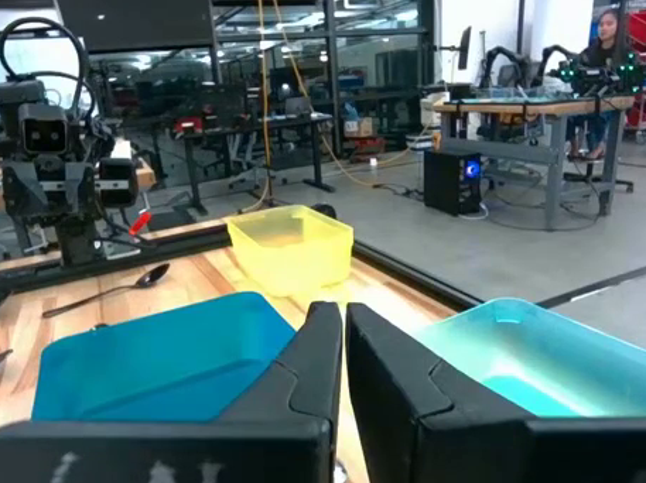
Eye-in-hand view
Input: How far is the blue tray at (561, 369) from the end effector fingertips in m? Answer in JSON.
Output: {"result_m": 0.311}
